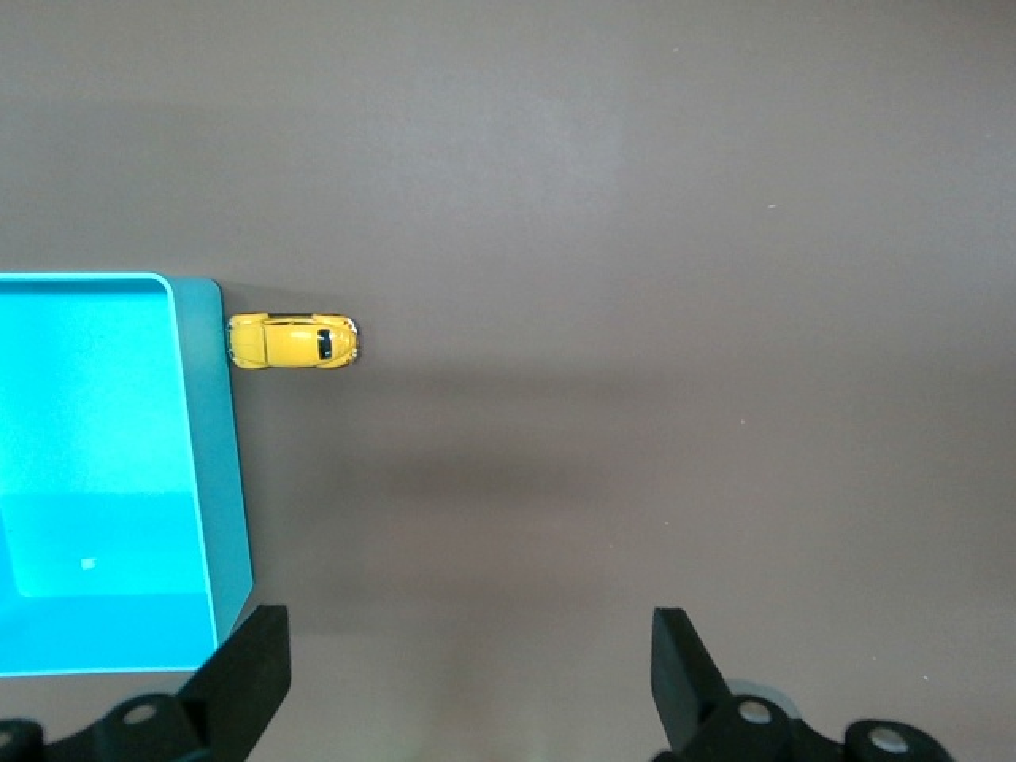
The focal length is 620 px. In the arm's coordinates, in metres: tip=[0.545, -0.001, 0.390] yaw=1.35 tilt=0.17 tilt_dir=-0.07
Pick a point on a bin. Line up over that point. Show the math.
Bin: pixel (203, 461)
Where the gripper would land: (489, 345)
Error right in the image: about -0.227 m
Error up in the image: about -0.070 m
Image right, in the arm's axes = (cos(yaw), sin(yaw)) = (cos(1.35), sin(1.35)) = (0.219, 0.976)
Image up, in the arm's axes = (-sin(yaw), cos(yaw)) = (-0.976, 0.219)
Move = error right * image right + error up * image up = -0.227 * (0.219, 0.976) + (-0.070) * (-0.976, 0.219) = (0.019, -0.237) m
New position = tip + move = (0.545, -0.001) + (0.019, -0.237) = (0.564, -0.238) m
Distance to move = sqrt(0.019^2 + (-0.237)^2) = 0.238 m
Lined up before moving (within 0.02 m)? 0.238 >= 0.02, so no
